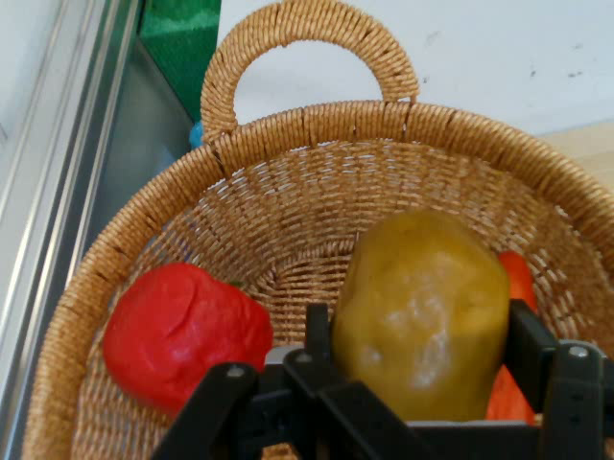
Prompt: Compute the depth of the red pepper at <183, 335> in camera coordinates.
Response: Somewhere near 9.8 inches.

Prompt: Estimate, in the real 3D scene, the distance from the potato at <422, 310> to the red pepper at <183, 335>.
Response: About 5.1 inches.

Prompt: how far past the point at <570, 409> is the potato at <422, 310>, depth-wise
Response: The gap is 1.7 inches.

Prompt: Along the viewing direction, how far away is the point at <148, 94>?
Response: Estimated at 27.7 inches.

